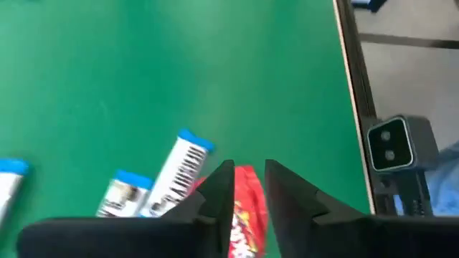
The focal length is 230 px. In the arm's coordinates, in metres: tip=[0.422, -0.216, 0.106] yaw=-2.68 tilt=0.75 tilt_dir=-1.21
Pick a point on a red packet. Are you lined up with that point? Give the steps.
Red packet: pixel (246, 208)
Going straight down, the gripper lands at: (232, 198)
Error right in the image ≈ 0.011 m
Error up in the image ≈ -0.009 m
Image right, in the arm's axes = (cos(yaw), sin(yaw)) = (cos(-2.68), sin(-2.68)) = (-0.895, -0.445)
Image up, in the arm's axes = (-sin(yaw), cos(yaw)) = (0.445, -0.895)
Move = error right · image right + error up · image up = 0.011 · (-0.895, -0.445) + (-0.009) · (0.445, -0.895) = (-0.014, 0.003) m
New position = tip + move = (0.422, -0.216) + (-0.014, 0.003) = (0.408, -0.213) m
Length of the move = √((-0.014)² + 0.003²) = 0.014 m
Lined up (within 0.02 m)? 0.014 < 0.02, so yes
